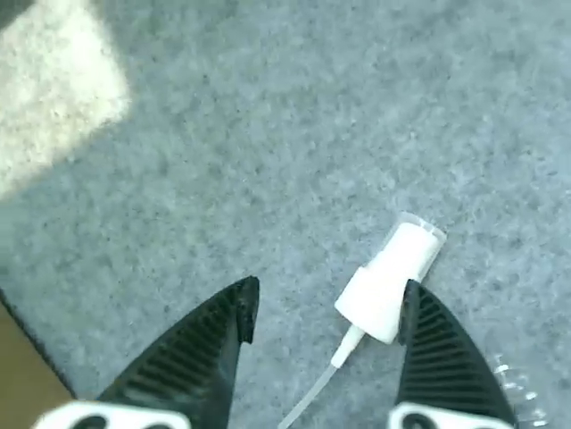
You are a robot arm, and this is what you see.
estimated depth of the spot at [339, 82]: 150 millimeters
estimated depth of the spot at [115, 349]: 165 millimeters
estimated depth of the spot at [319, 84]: 151 millimeters
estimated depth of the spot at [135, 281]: 163 millimeters
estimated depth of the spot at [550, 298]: 140 millimeters
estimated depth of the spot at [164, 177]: 161 millimeters
